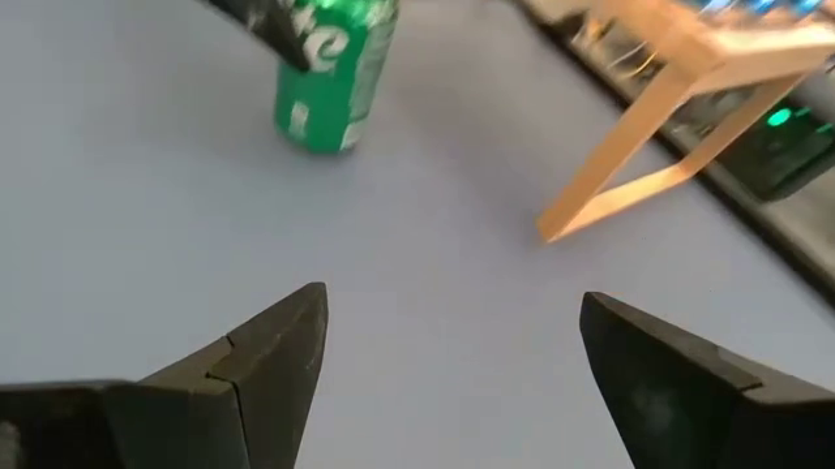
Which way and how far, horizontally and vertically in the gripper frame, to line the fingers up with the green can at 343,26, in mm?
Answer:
55 millimetres left, 83 millimetres up.
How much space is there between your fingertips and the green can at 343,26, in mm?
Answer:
Approximately 195 millimetres.
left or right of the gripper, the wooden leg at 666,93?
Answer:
Right.
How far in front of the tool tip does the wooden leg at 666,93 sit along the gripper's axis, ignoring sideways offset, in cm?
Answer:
Approximately 15.2 centimetres.
